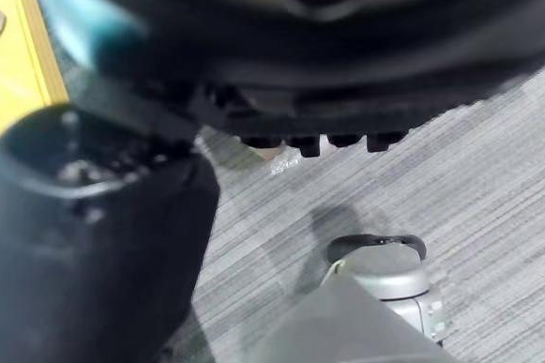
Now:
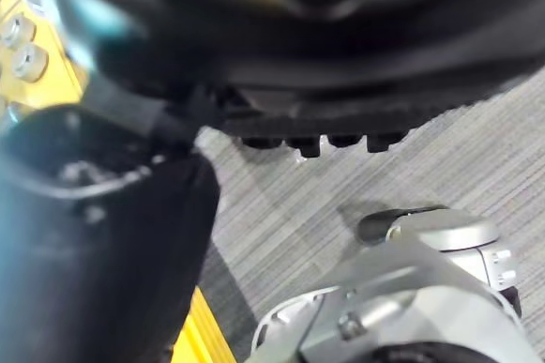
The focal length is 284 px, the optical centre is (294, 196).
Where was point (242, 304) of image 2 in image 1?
[192, 319]
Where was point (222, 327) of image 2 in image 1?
hidden
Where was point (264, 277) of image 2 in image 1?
[221, 292]
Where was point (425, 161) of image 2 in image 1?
[401, 189]
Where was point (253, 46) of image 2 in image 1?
on the gripper
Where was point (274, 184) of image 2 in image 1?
[244, 192]
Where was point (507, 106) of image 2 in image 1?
[485, 145]
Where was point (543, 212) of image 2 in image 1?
[508, 253]
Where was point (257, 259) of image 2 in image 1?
[216, 271]
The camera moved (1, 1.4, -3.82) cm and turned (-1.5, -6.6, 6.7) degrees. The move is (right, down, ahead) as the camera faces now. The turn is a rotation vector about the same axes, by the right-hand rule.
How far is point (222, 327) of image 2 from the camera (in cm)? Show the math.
Match in image 1: hidden, so can't triangulate
Depth ≈ 72.3 cm
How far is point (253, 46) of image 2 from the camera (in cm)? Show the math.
Match in image 1: it moves with the camera, so can't triangulate
Depth ≈ 4.1 cm
